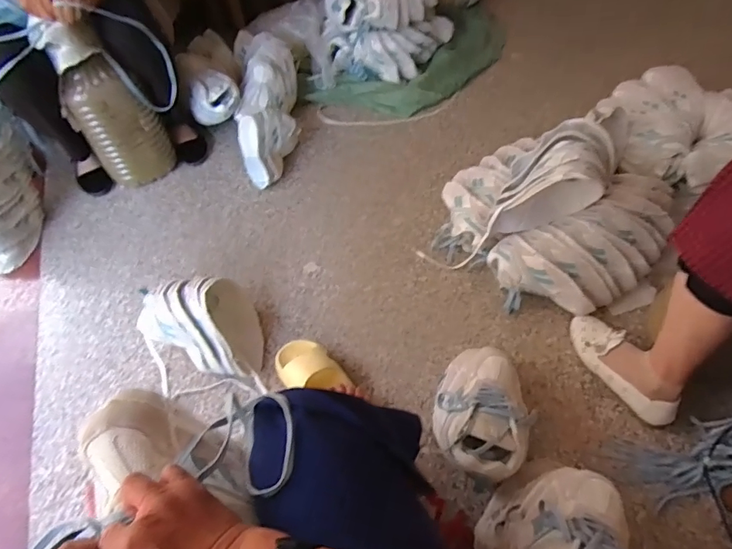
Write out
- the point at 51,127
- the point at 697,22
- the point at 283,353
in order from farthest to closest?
the point at 697,22
the point at 51,127
the point at 283,353

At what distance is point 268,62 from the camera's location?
1.294 meters

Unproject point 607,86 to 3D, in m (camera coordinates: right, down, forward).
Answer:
(0.750, -0.586, 1.440)

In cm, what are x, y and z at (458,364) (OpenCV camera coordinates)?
(17.4, 17.0, 87.7)

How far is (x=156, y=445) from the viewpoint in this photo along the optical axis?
1.371 feet

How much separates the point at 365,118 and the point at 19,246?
981 mm

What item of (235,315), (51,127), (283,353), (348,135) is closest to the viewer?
(283,353)

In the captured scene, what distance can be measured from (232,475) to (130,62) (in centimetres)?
101.4

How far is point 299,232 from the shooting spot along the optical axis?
1164 mm

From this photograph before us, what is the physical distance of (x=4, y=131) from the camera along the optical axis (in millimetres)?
1059

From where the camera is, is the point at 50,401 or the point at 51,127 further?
the point at 51,127

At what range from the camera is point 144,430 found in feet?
1.361

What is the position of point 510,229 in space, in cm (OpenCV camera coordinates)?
(29.9, -9.4, 95.7)

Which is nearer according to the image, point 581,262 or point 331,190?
point 581,262

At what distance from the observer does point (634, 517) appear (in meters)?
0.751

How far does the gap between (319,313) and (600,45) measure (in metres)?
1.404

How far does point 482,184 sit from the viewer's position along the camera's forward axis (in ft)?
3.434

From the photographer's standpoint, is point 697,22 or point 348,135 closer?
point 348,135

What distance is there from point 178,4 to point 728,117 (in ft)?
4.869

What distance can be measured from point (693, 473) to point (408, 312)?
1.869 ft

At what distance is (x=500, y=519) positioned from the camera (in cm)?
68.3

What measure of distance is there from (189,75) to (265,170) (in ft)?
1.167

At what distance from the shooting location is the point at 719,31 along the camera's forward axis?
5.317ft
